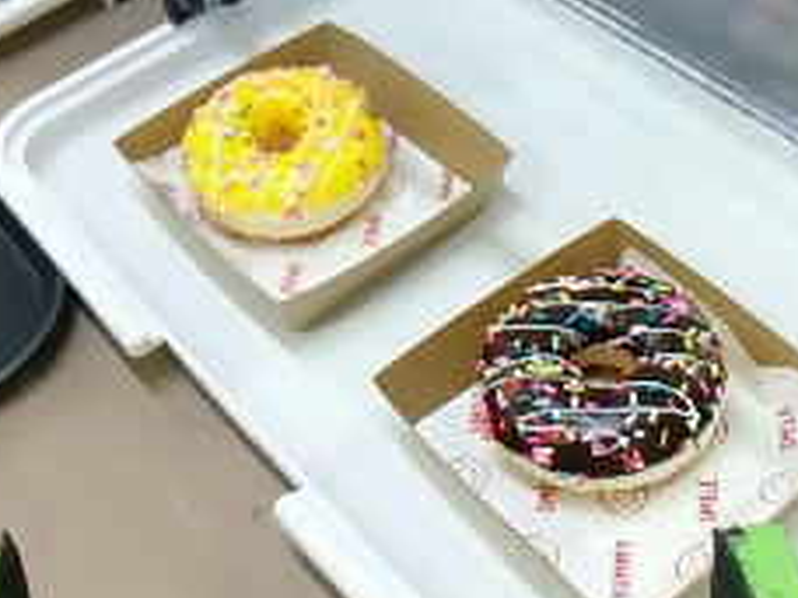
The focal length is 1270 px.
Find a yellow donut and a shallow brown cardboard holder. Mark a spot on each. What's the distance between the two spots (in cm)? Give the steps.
Yellow donut: pixel (288, 145), depth ~ 57.6 cm
Shallow brown cardboard holder: pixel (428, 120), depth ~ 59.1 cm
Gap across the image ~ 6.5 cm
Depth gap = 59.1 - 57.6 = 1.5 cm
Straight-line distance = sqrt(gap across the image**2 + depth gap**2) = sqrt(6.5**2 + 1.5**2) = 6.7 cm
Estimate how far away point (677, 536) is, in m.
0.436
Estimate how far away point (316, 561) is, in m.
0.428
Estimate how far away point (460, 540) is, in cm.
45.2
